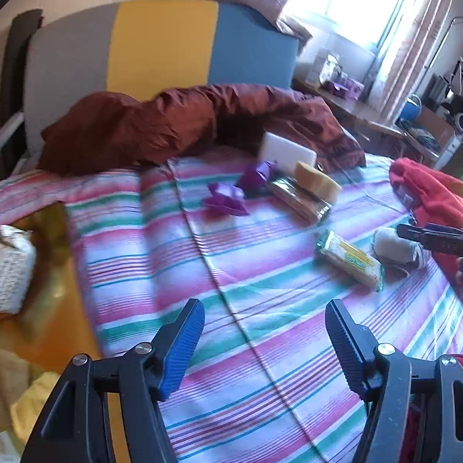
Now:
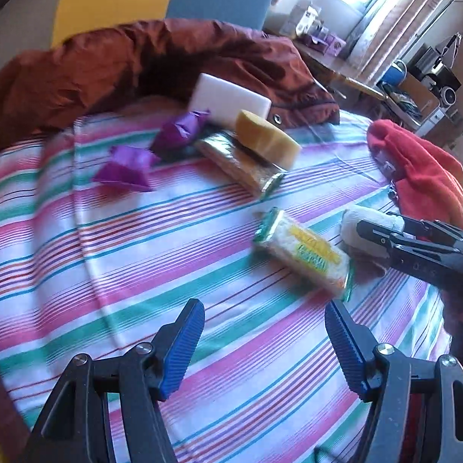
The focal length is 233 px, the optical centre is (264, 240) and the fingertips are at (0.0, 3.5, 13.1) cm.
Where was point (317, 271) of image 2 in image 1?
[359, 270]
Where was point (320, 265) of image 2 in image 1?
[361, 266]
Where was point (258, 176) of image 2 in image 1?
[313, 209]
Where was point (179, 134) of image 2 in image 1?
[259, 178]
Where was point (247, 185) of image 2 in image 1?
[306, 215]
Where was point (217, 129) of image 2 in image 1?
[281, 175]
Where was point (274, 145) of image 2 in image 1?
[323, 186]
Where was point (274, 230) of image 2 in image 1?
[329, 243]
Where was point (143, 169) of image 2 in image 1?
[241, 200]
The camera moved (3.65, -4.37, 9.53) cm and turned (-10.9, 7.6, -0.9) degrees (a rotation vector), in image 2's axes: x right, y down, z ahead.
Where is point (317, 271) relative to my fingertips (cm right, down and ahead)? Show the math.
In image 1: (359, 270)
Lens distortion: small
Without the rotation = (359, 270) rotated by (10.9, -7.6, 0.9) degrees = (324, 226)
Disparity in y = 226 - 271 = -45 px
Pixels from centre = 226 - 240 = -14 px
Depth = (focal length * move down - pixels from centre * move ahead) / disparity = (233 * (-4.37) - (-14) * 9.53) / (-45) = (-1018.21 - (-133.42)) / (-45) = -884.79 / (-45) = 19.7 cm
Right of the camera = (x - centre x) * depth / focal length = (317 - 264) * 19.7 / 233 = 4.5 cm
Down from the camera = (y - centre y) * depth / focal length = (271 - 240) * 19.7 / 233 = 2.6 cm
Offset = (right, down, depth) - fingertips = (4.5, 2.6, 19.7) - (0.0, 3.5, 13.1) = (4.5, -0.9, 6.6) cm
Between the fingers? no
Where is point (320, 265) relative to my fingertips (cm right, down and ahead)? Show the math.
In image 1: (361, 266)
Lens distortion: small
Without the rotation = (361, 266) rotated by (10.9, -7.6, 0.9) degrees = (326, 223)
Disparity in y = 223 - 265 = -42 px
Pixels from centre = 223 - 240 = -17 px
Depth = (focal length * move down - pixels from centre * move ahead) / disparity = (233 * (-4.37) - (-17) * 9.53) / (-42) = (-1018.21 - (-162.01)) / (-42) = -856.2 / (-42) = 20.4 cm
Right of the camera = (x - centre x) * depth / focal length = (320 - 264) * 20.4 / 233 = 4.9 cm
Down from the camera = (y - centre y) * depth / focal length = (265 - 240) * 20.4 / 233 = 2.2 cm
Offset = (right, down, depth) - fingertips = (4.9, 2.2, 20.4) - (0.0, 3.5, 13.1) = (4.9, -1.3, 7.3) cm
Between the fingers? no
